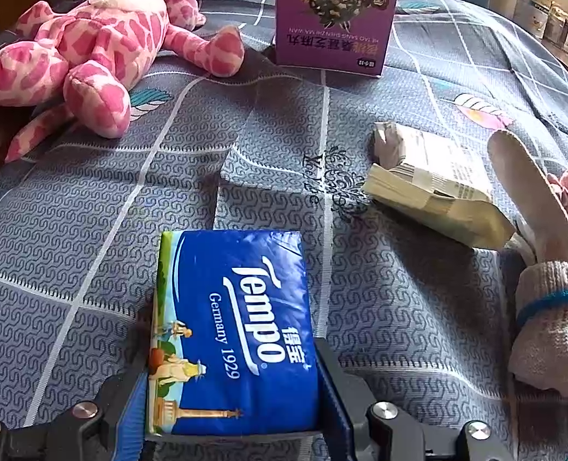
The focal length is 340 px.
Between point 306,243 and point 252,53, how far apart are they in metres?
0.217

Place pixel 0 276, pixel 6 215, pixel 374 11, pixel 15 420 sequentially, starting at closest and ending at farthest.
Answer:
pixel 15 420 → pixel 0 276 → pixel 6 215 → pixel 374 11

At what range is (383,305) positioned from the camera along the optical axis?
0.397 feet

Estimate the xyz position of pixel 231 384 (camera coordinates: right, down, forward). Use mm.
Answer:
(-14, 43, 86)

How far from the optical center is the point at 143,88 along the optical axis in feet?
0.758

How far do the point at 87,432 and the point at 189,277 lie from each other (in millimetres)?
58

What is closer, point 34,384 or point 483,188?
point 34,384

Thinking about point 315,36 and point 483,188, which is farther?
point 315,36

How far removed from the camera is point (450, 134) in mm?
239

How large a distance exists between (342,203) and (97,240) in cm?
11.8

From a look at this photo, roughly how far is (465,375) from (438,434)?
5.9 centimetres

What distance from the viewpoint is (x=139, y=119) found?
20.4 cm

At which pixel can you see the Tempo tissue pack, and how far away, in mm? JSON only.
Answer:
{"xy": [236, 333], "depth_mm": 95}

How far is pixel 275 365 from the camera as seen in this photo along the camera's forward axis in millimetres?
91

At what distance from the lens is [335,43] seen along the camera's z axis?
0.263 metres

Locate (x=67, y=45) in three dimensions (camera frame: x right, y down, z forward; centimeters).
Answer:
(-14.5, -13.7, 17.4)

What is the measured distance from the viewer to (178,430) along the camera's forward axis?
0.078 metres

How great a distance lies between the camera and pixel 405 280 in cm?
13.0
